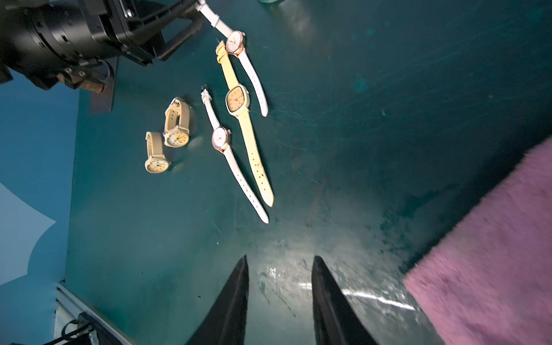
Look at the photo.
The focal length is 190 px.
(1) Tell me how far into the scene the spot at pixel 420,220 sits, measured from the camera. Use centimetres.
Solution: 15 cm
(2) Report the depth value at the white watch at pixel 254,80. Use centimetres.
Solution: 24 cm
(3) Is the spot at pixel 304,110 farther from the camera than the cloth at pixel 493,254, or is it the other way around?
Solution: The spot at pixel 304,110
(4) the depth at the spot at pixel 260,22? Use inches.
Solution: 10 in
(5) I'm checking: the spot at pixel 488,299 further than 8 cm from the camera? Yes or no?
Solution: Yes
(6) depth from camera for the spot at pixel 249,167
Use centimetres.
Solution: 24 cm
